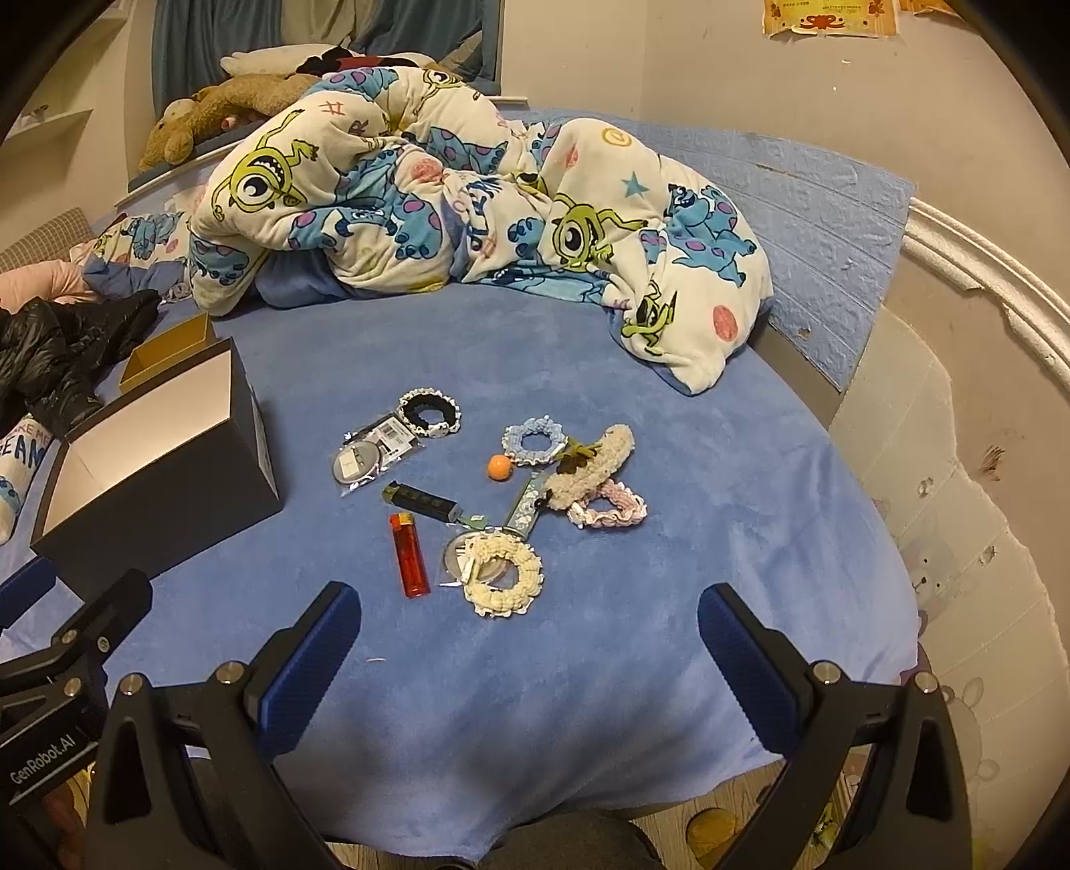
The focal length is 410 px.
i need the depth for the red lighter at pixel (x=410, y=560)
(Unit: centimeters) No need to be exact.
It's roughly 32 centimeters from the lens.
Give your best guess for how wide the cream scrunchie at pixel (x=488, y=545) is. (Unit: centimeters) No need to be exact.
I'd estimate 6 centimeters.
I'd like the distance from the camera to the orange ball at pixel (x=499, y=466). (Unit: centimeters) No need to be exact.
Close to 39 centimeters.
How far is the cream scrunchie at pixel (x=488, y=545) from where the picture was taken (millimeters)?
Depth: 321 millimeters.
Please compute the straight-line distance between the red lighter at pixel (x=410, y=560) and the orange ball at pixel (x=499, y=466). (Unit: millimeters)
Somewhere around 122 millimeters.
